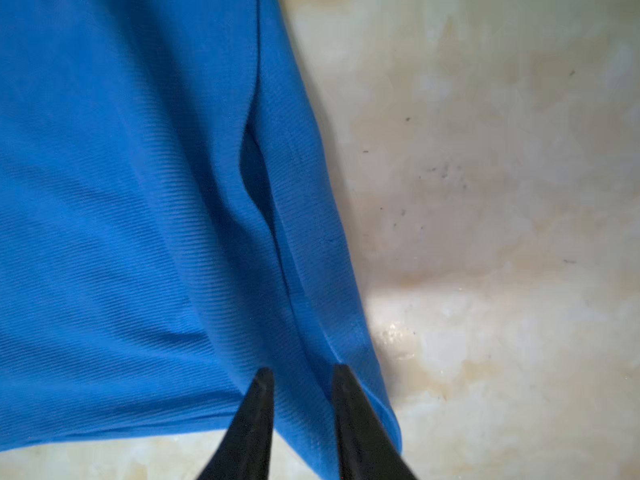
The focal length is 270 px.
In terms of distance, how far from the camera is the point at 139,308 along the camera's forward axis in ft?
0.429

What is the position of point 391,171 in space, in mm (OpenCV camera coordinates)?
(33, -31, 131)

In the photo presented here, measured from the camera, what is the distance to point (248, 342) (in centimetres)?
11.8

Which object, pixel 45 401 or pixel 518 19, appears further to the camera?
pixel 45 401

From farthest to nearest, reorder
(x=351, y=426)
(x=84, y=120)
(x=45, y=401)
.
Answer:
(x=45, y=401), (x=84, y=120), (x=351, y=426)

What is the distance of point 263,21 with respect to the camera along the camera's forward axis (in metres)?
0.113

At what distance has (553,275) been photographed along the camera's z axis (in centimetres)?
14.0

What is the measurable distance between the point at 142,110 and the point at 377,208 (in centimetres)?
10.9

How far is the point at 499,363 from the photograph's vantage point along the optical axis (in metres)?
0.147

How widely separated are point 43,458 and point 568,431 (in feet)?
0.989

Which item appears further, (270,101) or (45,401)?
(45,401)

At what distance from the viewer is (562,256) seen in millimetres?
138

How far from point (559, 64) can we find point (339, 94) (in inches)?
3.75

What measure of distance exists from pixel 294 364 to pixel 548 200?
139mm

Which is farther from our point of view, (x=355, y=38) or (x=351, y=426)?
(x=355, y=38)

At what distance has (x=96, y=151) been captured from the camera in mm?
118

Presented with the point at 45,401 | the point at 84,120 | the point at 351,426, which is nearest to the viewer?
the point at 351,426

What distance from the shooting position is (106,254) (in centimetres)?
12.5

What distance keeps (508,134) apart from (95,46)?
0.596 feet

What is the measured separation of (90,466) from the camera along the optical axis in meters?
0.158

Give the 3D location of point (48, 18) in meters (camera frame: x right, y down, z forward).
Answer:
(-0.117, -0.089, 0.106)

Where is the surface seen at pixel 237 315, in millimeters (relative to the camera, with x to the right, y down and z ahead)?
(-36, 31, 116)

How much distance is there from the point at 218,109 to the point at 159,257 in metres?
0.071
